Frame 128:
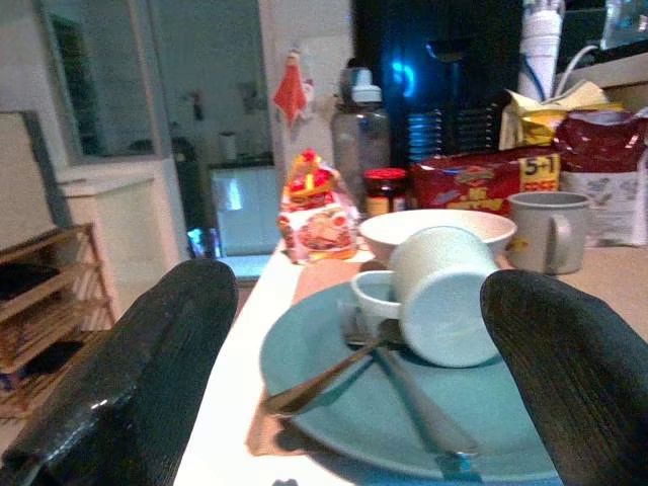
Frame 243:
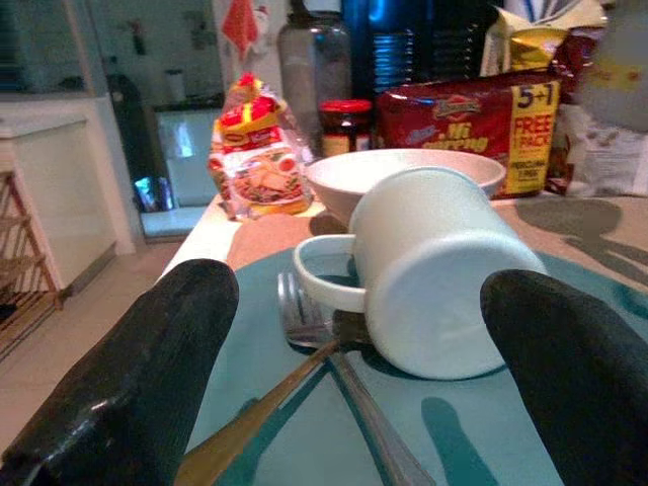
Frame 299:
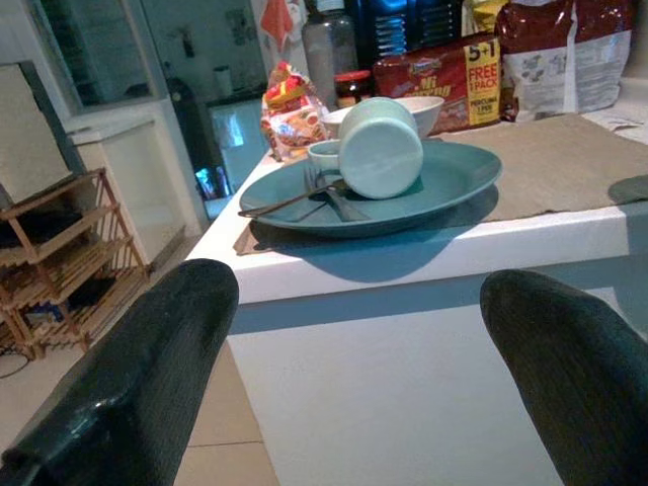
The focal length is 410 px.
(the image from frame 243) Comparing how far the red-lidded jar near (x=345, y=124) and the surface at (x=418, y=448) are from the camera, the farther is the red-lidded jar near (x=345, y=124).
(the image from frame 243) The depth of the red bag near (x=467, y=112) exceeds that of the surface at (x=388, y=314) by 0.25m.
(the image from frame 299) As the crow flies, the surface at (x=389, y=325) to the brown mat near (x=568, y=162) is 0.25m.
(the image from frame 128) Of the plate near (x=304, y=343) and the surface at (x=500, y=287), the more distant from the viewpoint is the plate near (x=304, y=343).
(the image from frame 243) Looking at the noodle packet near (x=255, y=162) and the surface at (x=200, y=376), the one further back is the noodle packet near (x=255, y=162).
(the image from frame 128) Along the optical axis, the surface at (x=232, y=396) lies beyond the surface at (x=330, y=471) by 0.06m.
